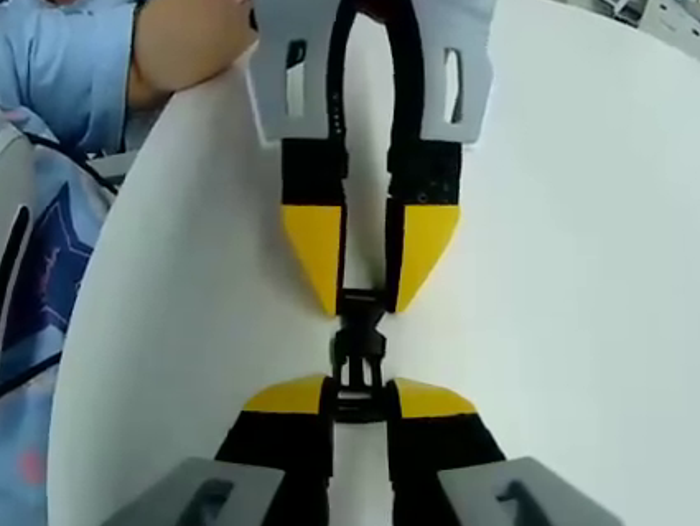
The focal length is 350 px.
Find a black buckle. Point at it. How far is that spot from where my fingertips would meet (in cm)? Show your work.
Where the fingertips would meet: at (391, 370), depth ≈ 12.8 cm
Black buckle: at (356, 347), depth ≈ 13.2 cm
Ahead = object depth - fingertip depth = 13.2 - 12.8 = 0.4 cm
Right of the fingertips ≈ -1.4 cm
Down from the fingertips ≈ -0.8 cm
Total distance = √(ahead² + right² + down²) = √(0.4² + (-1.4)² + (-0.8)²) = 1.7 cm
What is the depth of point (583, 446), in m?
0.105
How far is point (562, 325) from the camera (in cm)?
13.9
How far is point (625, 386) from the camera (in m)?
0.118
